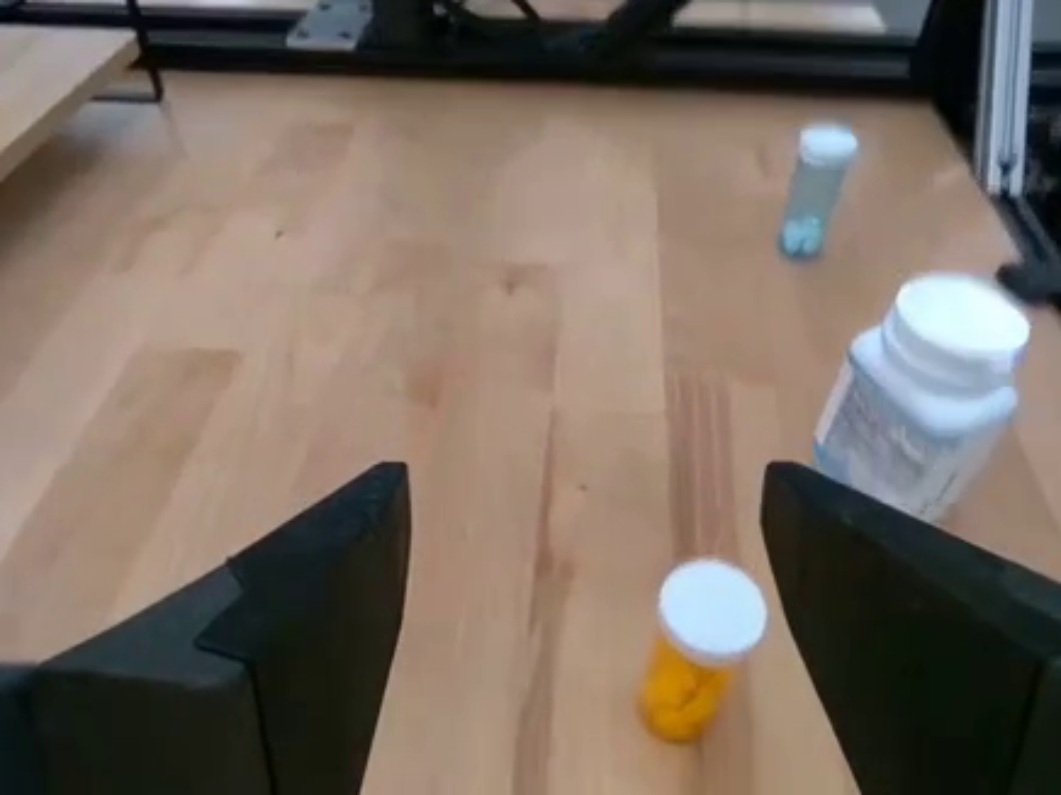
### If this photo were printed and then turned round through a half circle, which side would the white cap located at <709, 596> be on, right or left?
Left.

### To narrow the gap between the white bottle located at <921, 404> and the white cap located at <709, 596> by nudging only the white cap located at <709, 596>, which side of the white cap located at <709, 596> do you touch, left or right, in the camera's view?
Left.

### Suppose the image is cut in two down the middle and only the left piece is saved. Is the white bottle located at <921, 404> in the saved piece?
No.

